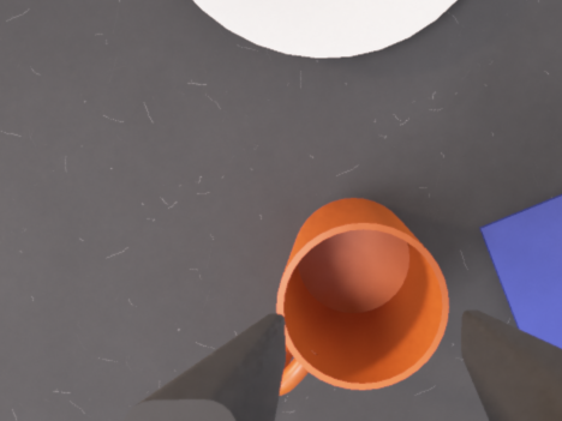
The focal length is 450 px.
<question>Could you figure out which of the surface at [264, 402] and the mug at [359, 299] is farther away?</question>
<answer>the mug at [359, 299]</answer>
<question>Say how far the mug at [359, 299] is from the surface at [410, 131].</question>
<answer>11.7 cm</answer>
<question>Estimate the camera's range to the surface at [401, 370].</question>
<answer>21.5 cm</answer>
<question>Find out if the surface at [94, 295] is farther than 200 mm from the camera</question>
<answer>yes</answer>
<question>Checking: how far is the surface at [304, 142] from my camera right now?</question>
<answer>29.3 cm</answer>
